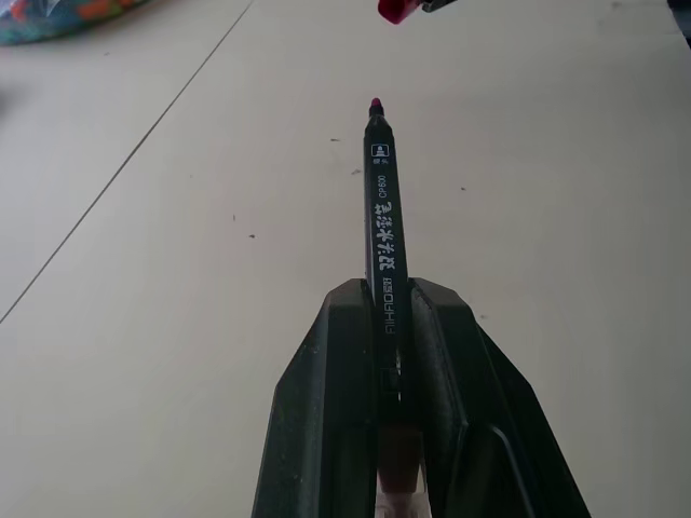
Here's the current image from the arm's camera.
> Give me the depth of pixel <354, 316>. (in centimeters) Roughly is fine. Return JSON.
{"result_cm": 7}
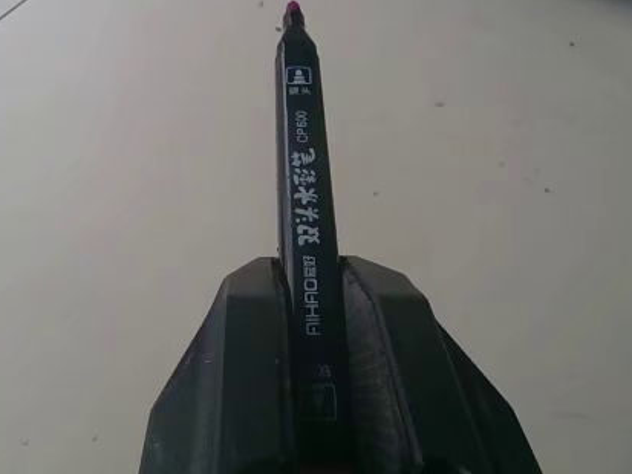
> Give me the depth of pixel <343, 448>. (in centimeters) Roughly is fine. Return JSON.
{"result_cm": 8}
